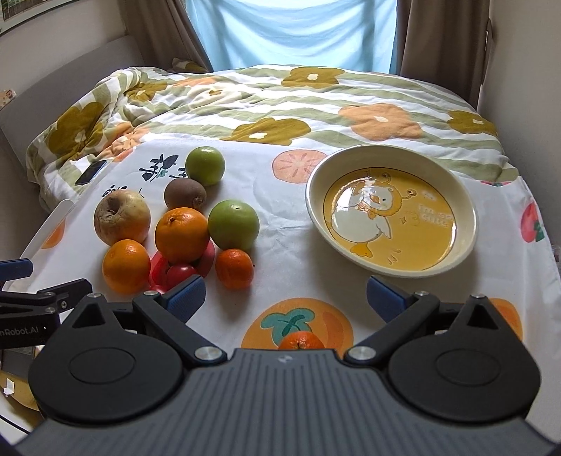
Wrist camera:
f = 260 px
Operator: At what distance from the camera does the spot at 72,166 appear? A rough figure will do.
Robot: 0.76 m.
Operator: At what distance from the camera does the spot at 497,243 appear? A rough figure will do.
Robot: 0.24 m.
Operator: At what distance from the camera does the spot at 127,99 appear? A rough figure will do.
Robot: 1.02 m.
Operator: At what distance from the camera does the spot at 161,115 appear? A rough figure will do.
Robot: 1.01 m.
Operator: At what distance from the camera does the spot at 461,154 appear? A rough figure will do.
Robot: 0.65 m.
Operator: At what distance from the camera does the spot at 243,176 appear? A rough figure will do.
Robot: 0.36 m.
